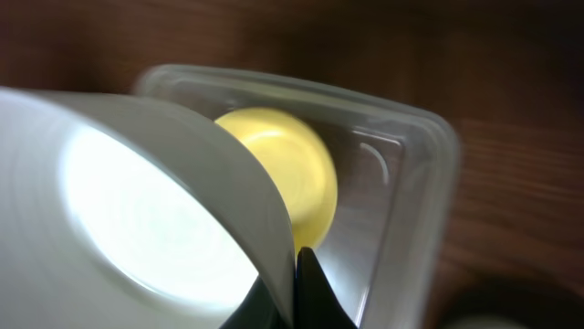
How much distance separates the camera from pixel (220, 13)?
27.2 cm
Who's closer to the camera, pixel (96, 26) or pixel (354, 98)?
pixel (354, 98)
Compute the norm of the vector from pixel (220, 13) to pixel (354, 98).
14.7 cm
When you look at this photo, can you tell me which of the two, pixel (169, 302) or pixel (484, 172), is positioned farther away from the camera that took it?
pixel (484, 172)
